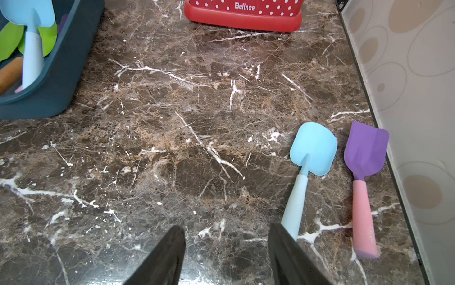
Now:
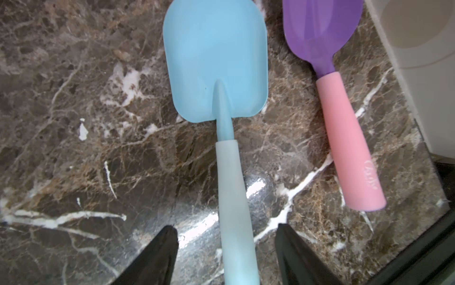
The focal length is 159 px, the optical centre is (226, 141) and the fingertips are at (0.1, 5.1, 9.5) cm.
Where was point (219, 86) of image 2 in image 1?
[307, 156]
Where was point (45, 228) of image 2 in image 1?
[216, 160]
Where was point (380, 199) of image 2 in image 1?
[374, 250]
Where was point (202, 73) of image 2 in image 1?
[305, 147]
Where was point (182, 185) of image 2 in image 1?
[273, 183]
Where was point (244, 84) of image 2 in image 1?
[320, 161]
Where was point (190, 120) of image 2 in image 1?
[291, 160]
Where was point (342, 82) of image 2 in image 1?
[366, 189]
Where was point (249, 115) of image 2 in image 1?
[316, 174]
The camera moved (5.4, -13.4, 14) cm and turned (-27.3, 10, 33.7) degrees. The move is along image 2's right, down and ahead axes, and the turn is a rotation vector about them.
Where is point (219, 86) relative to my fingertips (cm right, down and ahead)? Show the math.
In image 1: (307, 156)
Lens distortion: small, but non-square pixels can throw off triangulation
Estimated depth ≈ 11.6 cm
Right of the camera ≈ -0.6 cm
Down from the camera ≈ -3.7 cm
Offset = (right, down, depth) - fingertips = (-0.6, -3.7, 11.6) - (0.1, 5.1, 9.5) = (-0.7, -8.8, 2.1) cm
Between the fingers? no
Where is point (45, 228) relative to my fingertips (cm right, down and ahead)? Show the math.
In image 1: (216, 160)
Lens distortion: small
With the camera's turn undone = (216, 160) rotated by (27.3, -10, -33.7) degrees = (178, 97)
Parallax in x = 178 - 45 = 133 px
Pixels from centre = 178 - 226 = -48 px
Depth = (focal length · move right - pixels from centre · move ahead) / parallax = (159 · 5.4 - (-48) · 14) / 133 = (858.6 - (-672)) / 133 = 1530.6 / 133 = 11.5 cm
Right of the camera ≈ -13.1 cm
Down from the camera ≈ 5.9 cm
Offset = (right, down, depth) - fingertips = (-13.1, 5.9, 11.5) - (0.1, 5.1, 9.5) = (-13.2, 0.8, 2.0) cm
Between the fingers? no
